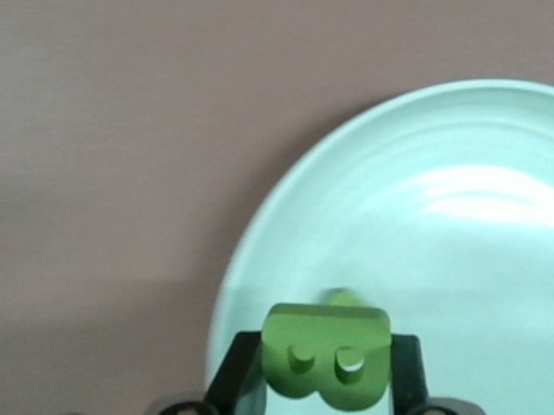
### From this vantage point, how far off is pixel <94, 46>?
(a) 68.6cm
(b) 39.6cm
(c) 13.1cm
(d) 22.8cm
d

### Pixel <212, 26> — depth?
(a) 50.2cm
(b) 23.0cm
b

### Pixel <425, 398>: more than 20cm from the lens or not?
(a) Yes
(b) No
b

